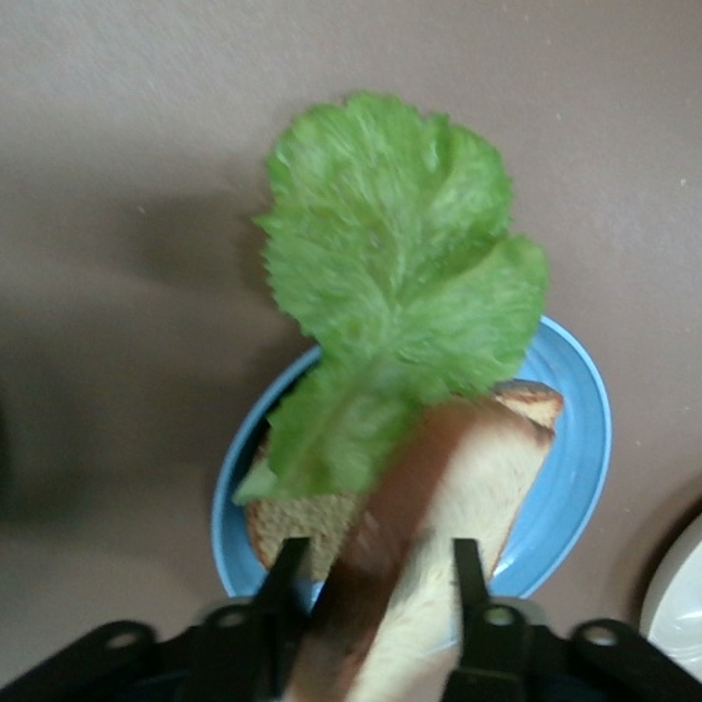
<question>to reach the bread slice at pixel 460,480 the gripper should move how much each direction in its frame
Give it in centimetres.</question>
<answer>2.2 cm right; 2.8 cm up; 0.5 cm back</answer>
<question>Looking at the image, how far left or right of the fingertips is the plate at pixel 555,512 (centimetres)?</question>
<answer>8.8 cm right</answer>
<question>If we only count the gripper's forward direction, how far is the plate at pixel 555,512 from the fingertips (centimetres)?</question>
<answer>~15.8 cm</answer>
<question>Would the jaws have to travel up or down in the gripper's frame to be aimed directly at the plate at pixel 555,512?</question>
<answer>down</answer>
